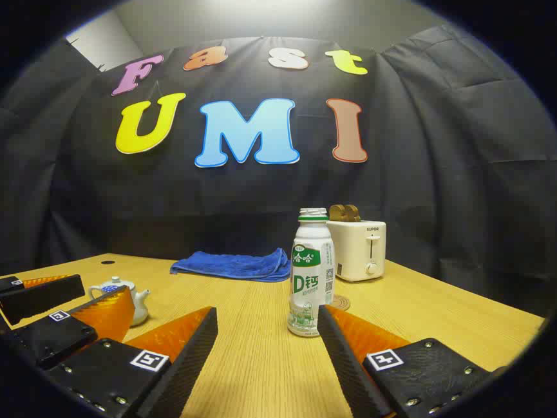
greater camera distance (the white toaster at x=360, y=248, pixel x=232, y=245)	Pixel x=232, y=245
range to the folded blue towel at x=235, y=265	20.4 inches
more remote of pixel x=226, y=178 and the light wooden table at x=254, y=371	Pixel x=226, y=178
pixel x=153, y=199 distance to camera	25.8 inches
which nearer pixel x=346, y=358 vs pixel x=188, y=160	Pixel x=346, y=358
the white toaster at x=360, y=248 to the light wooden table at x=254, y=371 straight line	14.9 inches
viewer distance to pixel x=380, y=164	27.8 inches
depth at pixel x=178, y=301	12.5 inches
